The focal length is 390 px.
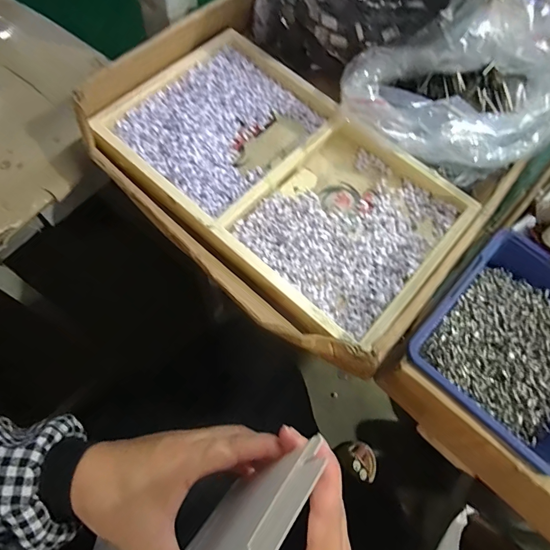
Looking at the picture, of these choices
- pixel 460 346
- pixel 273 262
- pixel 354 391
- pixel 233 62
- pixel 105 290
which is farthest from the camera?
pixel 354 391

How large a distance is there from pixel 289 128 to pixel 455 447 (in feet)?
1.078

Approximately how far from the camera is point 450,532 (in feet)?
2.003

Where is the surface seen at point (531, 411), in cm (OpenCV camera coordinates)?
(18.2, 9.7, 28.1)

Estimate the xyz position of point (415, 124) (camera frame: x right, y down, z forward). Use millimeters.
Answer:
(127, -137, 358)

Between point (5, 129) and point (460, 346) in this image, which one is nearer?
point (460, 346)

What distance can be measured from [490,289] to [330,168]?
0.603 feet

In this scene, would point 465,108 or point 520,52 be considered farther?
point 520,52

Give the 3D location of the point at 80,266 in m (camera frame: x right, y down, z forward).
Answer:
(-0.303, -0.013, 0.595)

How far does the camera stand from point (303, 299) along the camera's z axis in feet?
1.049

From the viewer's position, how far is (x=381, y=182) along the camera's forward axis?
0.389m

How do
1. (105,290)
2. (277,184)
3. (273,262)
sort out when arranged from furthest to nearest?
(105,290) → (277,184) → (273,262)

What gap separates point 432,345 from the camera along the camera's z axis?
0.293 meters

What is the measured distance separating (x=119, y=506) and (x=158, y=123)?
32.0 cm

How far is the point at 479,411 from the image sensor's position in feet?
0.902

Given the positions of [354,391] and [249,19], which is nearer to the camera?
[249,19]

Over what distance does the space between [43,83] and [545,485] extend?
627 millimetres

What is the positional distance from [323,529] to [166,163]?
309 mm

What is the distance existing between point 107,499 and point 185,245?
187mm

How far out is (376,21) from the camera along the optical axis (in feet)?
1.200

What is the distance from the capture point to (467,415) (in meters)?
0.272

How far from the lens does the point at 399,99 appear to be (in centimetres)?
36.2

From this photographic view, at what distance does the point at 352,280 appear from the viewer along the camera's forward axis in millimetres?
341
